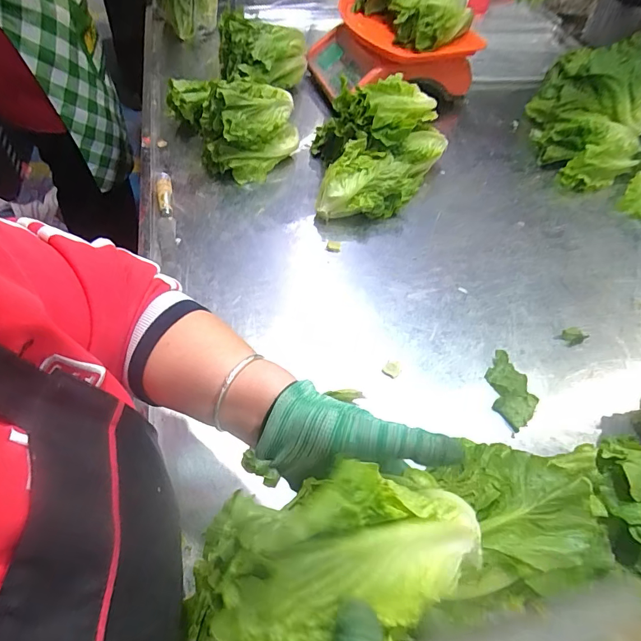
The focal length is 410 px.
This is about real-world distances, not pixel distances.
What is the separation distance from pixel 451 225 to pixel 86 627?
2.389 feet

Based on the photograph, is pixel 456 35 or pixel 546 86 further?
pixel 546 86

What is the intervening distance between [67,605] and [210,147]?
2.358 ft

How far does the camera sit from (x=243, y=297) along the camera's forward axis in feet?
1.98

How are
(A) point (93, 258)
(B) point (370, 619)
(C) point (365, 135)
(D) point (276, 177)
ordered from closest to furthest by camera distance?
(B) point (370, 619) < (A) point (93, 258) < (C) point (365, 135) < (D) point (276, 177)

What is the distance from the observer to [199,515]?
405mm

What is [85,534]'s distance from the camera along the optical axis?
0.18 meters

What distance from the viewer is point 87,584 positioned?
173 mm

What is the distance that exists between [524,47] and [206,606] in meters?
1.45

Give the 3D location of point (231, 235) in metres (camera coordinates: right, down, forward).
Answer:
(-0.149, -0.136, 0.663)

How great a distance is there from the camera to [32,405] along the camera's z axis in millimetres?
188

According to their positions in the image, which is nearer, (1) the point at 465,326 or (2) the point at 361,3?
(1) the point at 465,326

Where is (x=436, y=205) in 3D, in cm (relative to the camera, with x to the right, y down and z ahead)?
(19.6, -19.9, 77.5)

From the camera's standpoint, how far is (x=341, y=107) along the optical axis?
72.1cm

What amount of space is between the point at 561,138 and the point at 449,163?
193mm

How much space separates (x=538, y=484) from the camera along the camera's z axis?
376 mm

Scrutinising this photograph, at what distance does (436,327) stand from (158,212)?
47.3 centimetres

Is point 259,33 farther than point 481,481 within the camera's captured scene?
Yes

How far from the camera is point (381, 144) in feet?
2.38

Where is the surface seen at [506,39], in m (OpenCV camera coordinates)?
(0.495, -0.764, 1.263)

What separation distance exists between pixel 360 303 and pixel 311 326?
81 millimetres

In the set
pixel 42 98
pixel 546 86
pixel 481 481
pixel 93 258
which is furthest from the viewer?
pixel 546 86

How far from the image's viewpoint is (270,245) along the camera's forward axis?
661 mm
